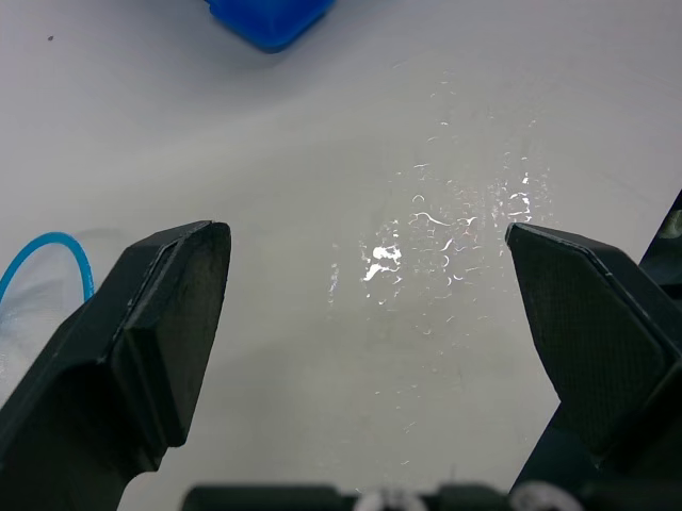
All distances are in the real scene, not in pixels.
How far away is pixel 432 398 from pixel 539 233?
0.076 meters

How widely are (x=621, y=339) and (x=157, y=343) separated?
0.233 ft

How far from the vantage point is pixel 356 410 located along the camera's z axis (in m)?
0.139

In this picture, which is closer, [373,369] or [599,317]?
[599,317]

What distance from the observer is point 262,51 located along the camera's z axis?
20.1cm

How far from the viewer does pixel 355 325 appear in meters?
0.151

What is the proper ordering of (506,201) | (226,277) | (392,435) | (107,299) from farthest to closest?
(506,201)
(392,435)
(226,277)
(107,299)

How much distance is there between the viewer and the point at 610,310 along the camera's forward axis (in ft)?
0.213

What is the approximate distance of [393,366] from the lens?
14.5cm

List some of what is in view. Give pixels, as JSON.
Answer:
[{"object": "table", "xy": [320, 128]}]

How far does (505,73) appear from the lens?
7.49 inches

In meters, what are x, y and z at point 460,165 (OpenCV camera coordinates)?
(0.052, -0.037, 0.174)

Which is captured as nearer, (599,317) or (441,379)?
(599,317)

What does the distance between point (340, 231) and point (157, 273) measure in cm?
10.6

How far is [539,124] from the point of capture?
17.9 cm

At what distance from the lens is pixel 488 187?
17.0cm

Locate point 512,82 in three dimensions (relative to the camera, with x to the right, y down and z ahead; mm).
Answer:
(80, -78, 188)

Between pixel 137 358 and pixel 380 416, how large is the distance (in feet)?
0.315
